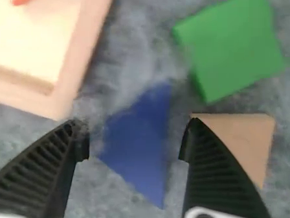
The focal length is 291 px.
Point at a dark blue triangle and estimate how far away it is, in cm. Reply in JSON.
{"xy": [140, 143], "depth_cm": 13.1}
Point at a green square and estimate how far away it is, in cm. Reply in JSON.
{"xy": [230, 42], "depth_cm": 11.3}
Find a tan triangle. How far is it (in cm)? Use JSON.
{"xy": [243, 140], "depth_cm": 12.5}
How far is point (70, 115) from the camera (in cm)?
12.4
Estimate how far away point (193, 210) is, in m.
0.07
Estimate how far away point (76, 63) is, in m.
0.12
